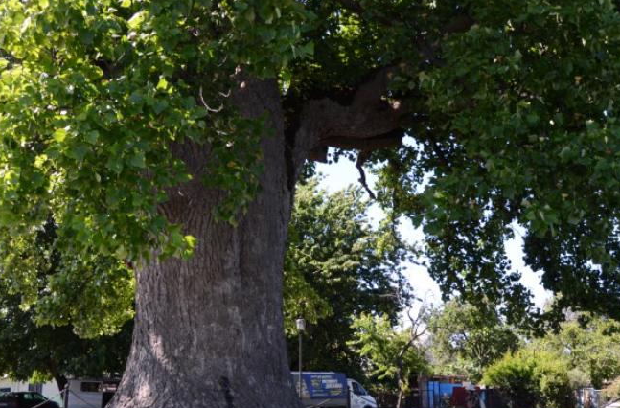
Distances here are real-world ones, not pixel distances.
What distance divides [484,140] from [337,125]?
13.0 ft

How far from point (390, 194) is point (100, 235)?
1252 cm

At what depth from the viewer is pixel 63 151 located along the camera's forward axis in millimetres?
6588

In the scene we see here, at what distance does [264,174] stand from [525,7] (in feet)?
13.0

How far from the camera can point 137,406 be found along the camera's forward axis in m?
9.17

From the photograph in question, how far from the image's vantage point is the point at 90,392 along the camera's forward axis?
1179 inches

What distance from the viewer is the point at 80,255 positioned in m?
7.71

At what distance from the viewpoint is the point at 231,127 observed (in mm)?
8656

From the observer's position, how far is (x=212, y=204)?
31.6ft

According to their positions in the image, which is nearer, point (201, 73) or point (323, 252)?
point (201, 73)

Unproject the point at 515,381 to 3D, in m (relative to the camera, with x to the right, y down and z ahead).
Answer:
(10.05, 8.72, 35.55)

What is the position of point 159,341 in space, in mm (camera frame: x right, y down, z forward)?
(-1987, 1815, 9519)

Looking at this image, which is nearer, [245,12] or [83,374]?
[245,12]

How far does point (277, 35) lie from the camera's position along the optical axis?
731 cm

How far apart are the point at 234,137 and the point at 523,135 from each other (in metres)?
3.47

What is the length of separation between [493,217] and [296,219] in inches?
1041

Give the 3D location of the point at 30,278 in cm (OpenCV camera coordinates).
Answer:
(-709, 188, 1828)

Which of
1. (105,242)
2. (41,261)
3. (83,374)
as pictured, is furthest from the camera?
(83,374)

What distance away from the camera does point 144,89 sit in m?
6.89

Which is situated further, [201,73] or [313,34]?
[313,34]

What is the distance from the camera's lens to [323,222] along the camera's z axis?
128ft

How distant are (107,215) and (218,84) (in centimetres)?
251

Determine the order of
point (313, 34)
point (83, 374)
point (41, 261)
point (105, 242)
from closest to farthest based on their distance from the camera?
1. point (105, 242)
2. point (313, 34)
3. point (41, 261)
4. point (83, 374)
